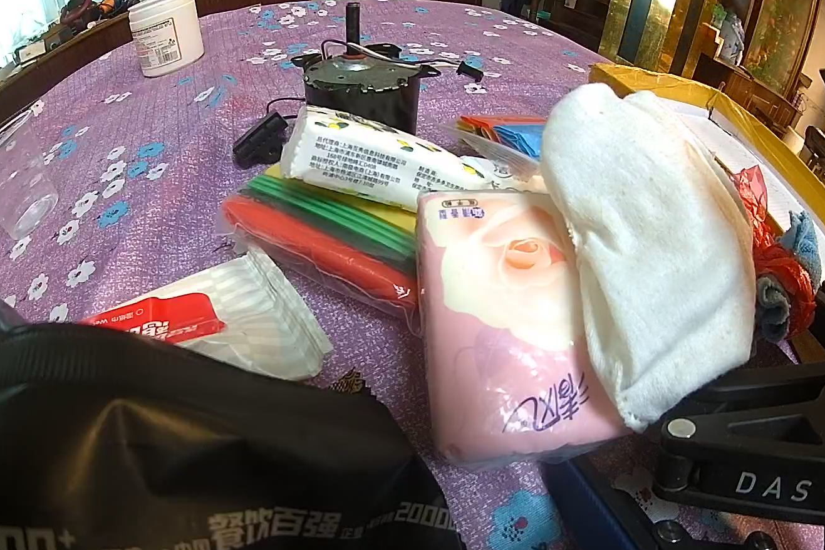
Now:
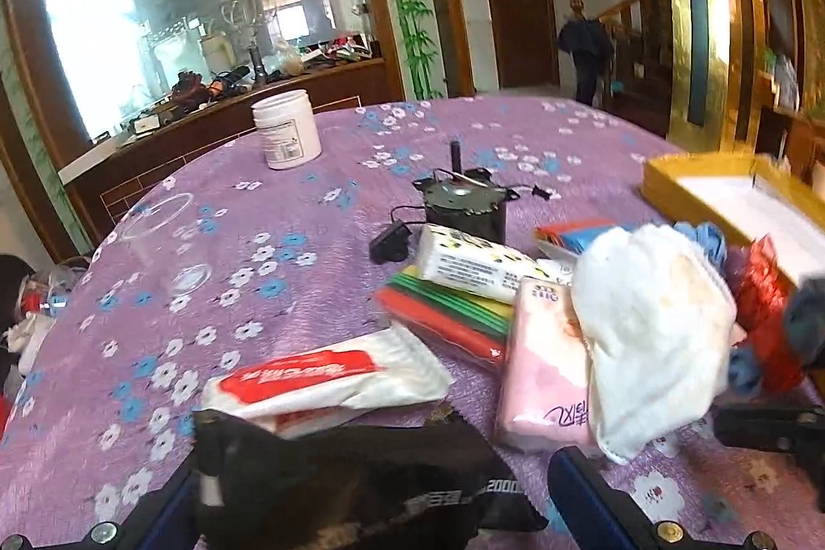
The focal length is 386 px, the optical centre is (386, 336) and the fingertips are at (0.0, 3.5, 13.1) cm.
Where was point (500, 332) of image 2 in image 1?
[408, 257]
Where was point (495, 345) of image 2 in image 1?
[401, 278]
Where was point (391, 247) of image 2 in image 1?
[261, 145]
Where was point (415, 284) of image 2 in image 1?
[279, 187]
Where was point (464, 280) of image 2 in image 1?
[353, 177]
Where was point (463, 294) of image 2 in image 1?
[350, 199]
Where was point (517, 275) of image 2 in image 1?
[435, 172]
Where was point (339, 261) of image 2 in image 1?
[190, 167]
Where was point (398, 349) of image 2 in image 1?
[253, 288]
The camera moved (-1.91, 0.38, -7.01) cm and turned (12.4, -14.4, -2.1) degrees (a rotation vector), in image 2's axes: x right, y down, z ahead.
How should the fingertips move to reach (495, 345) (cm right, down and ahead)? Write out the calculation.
Match in image 1: (401, 278)
Lens distortion: small
Without the rotation = (401, 278) rotated by (-12.4, 14.4, 2.1) degrees = (502, 364)
Parallax in y = 364 - 345 = 19 px
Pixels from centre = 364 - 336 = 28 px
Depth = (focal length * move down - pixels from centre * move ahead) / parallax = (386 * 0.38 - 28 * (-7.01)) / 19 = (146.68 - (-196.28)) / 19 = 342.96 / 19 = 18.1 cm
Right of the camera: about 5.3 cm
Down from the camera: about 0.4 cm
From the fingertips = (right, down, depth) - fingertips = (5.3, 0.4, 18.1) - (0.0, 3.5, 13.1) = (5.3, -3.1, 5.0) cm
Between the fingers? no
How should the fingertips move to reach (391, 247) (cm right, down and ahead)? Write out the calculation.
Match in image 1: (261, 145)
Lens distortion: too large to triangulate
Depth: about 28.5 cm
Right of the camera = (x - centre x) * depth / focal length = (391 - 386) * 28.5 / 386 = 0.4 cm
Down from the camera = (y - centre y) * depth / focal length = (247 - 336) * 28.5 / 386 = -6.6 cm
From the fingertips = (right, down, depth) - fingertips = (0.4, -6.6, 28.5) - (0.0, 3.5, 13.1) = (0.4, -10.1, 15.4) cm
Between the fingers? no
